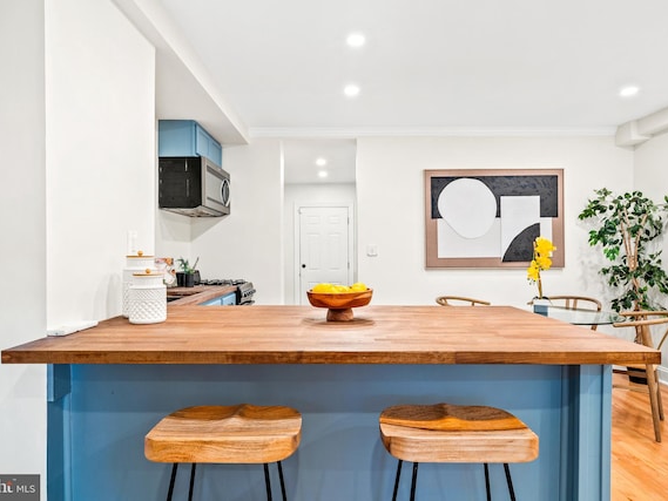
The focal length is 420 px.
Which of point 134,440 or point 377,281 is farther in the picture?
point 377,281

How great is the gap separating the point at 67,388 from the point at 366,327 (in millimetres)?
1025

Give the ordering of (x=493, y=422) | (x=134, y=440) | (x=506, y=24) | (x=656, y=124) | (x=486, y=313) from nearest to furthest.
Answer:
(x=493, y=422) < (x=134, y=440) < (x=486, y=313) < (x=506, y=24) < (x=656, y=124)

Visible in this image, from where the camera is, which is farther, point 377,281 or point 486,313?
point 377,281

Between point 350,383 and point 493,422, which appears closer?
point 493,422

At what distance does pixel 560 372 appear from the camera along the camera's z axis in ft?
4.62

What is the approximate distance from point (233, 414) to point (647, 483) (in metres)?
2.26

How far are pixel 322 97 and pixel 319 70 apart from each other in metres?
0.50

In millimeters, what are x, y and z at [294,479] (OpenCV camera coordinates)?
(-137, 786, 1443)

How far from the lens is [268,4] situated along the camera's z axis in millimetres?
2098

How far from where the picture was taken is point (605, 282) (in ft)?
13.9

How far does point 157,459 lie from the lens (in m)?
1.08

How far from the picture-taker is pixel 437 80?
119 inches

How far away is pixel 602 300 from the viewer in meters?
4.26

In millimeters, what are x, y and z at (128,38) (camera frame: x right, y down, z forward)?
(-970, -1003, 1985)

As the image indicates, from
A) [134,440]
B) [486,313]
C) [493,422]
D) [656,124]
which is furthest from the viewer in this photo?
[656,124]

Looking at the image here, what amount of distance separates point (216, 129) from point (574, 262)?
3.71 metres

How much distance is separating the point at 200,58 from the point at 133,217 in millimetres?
1274

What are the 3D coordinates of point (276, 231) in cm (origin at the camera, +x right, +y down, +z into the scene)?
(-58, -19, 426)

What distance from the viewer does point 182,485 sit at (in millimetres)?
1436

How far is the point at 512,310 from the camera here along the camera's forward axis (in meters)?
1.97

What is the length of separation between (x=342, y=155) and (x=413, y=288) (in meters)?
1.82

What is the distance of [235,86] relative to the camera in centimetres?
313
